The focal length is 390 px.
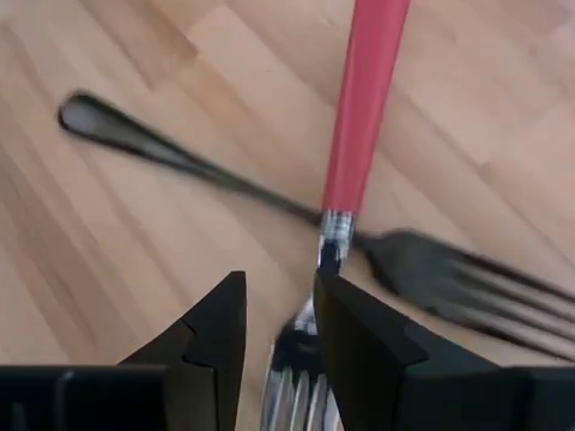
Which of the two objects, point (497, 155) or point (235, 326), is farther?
point (497, 155)

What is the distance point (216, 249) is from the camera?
0.481 ft

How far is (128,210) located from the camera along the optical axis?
150mm

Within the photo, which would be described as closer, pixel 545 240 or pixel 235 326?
pixel 235 326

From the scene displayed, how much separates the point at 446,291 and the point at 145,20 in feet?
0.543

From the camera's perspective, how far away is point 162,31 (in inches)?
6.51

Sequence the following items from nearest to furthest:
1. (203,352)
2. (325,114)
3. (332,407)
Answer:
(203,352)
(332,407)
(325,114)

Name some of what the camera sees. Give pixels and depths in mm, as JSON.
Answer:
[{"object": "red-handled fork", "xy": [347, 156], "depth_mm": 133}, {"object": "dark fork", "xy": [262, 196], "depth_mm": 149}]

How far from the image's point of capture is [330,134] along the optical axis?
0.154 metres

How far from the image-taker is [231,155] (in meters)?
0.154

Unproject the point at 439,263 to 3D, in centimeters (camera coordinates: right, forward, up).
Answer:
(5.3, 14.2, -1.7)

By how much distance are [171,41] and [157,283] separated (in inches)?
4.09

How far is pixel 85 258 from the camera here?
147 mm

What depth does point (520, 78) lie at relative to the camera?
0.157 metres

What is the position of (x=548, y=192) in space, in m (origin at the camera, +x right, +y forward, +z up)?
(0.093, 0.148, 0.008)

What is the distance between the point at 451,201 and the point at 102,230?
0.440 feet

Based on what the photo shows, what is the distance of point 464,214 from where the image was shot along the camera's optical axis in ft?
0.483

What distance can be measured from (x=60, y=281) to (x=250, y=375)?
0.083 m
